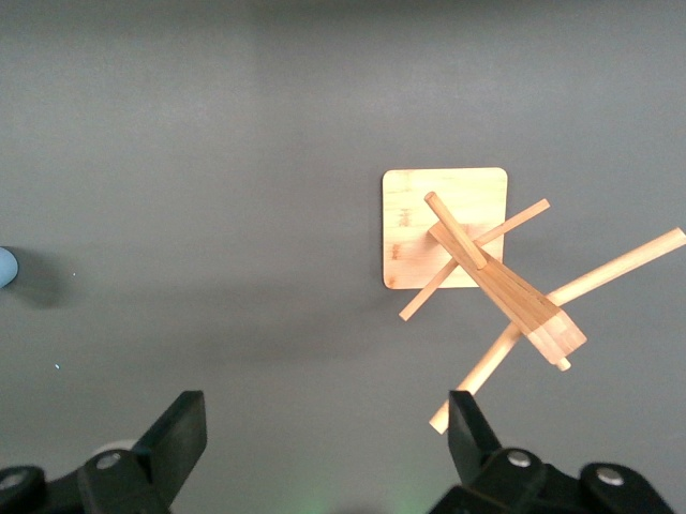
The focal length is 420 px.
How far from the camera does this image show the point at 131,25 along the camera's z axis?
20.00 inches

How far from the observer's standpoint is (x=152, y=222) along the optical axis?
0.566 meters

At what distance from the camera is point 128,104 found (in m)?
0.530

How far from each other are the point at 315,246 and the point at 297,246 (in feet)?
0.082

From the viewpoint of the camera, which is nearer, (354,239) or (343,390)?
(354,239)

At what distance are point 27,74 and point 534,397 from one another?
82.7cm

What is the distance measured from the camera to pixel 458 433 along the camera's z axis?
136mm

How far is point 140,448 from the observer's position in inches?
4.53

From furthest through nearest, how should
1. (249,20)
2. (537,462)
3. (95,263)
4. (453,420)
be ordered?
1. (95,263)
2. (249,20)
3. (453,420)
4. (537,462)

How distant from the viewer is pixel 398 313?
593mm

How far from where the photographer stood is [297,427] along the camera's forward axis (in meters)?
0.641

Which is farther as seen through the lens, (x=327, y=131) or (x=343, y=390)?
(x=343, y=390)

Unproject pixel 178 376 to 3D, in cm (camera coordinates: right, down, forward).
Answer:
(-25.3, 17.8, 62.2)

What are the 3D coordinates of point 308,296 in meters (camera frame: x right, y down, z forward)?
(-0.054, 0.053, 0.589)

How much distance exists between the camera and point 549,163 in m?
0.541

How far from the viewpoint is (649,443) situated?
640 mm

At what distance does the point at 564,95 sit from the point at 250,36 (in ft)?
1.315

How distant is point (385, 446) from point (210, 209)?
44.4 cm

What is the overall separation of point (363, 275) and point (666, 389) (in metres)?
0.489

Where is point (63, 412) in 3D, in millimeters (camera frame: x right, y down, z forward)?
(-439, 240, 639)

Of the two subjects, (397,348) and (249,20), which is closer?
(249,20)

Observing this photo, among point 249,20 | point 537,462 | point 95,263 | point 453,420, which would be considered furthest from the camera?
point 95,263

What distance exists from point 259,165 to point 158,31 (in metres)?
0.202
